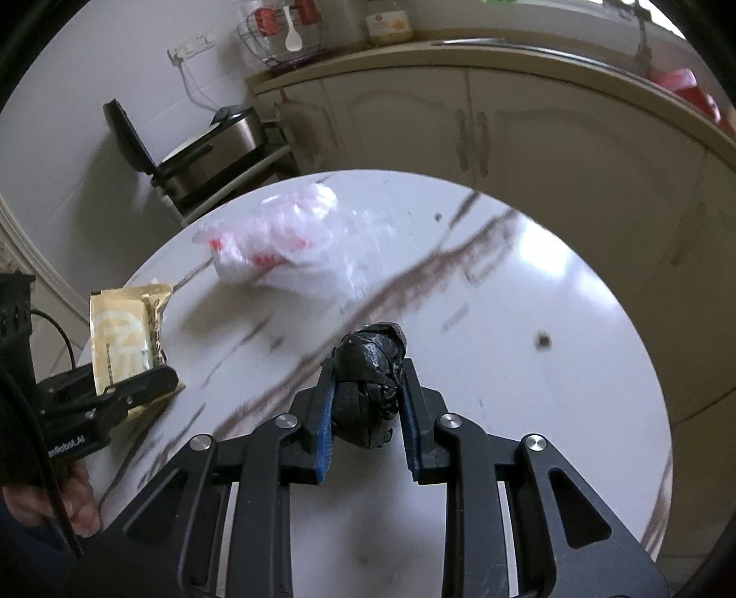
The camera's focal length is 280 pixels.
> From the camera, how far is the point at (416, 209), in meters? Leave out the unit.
0.200
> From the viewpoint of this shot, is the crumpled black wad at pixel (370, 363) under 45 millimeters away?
No
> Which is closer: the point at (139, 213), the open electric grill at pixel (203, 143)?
open electric grill at pixel (203, 143)
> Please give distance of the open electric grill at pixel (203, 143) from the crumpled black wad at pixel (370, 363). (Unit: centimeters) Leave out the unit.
76.3
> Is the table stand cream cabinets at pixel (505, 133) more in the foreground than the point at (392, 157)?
Yes
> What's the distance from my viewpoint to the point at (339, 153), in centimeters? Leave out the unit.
74.6
